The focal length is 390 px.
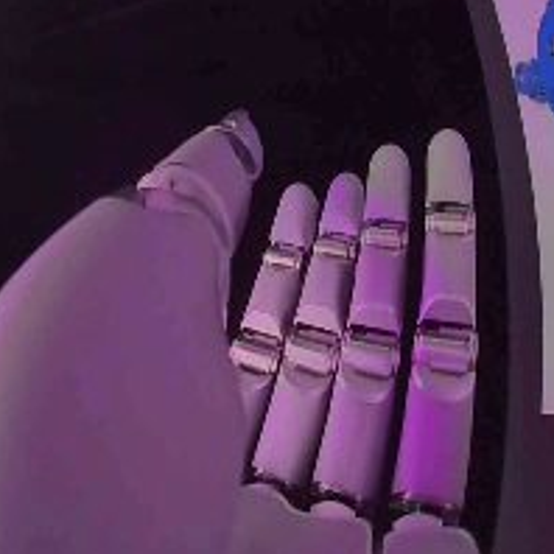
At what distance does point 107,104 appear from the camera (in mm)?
734

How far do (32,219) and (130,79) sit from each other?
33.8cm

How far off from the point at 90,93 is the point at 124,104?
0.349 feet

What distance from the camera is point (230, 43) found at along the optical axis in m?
0.715

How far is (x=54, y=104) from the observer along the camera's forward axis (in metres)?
0.760

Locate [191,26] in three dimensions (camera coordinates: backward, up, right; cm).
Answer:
(-73.8, 43.9, -16.8)

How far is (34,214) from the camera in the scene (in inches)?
28.06

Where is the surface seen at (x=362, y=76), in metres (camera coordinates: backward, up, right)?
(-0.661, 0.288, 0.167)

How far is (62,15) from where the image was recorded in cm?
81.3

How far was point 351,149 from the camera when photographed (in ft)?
2.082

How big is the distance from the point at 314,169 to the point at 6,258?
684 millimetres

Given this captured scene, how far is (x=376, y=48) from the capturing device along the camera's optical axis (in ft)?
2.186

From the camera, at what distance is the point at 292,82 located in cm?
68.1

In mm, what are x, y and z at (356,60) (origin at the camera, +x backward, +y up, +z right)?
(-668, 318, 162)

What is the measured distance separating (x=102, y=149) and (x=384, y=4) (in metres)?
0.635

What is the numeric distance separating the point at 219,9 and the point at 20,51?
0.603 metres

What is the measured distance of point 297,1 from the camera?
712 millimetres

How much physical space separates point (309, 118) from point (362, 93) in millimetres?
105
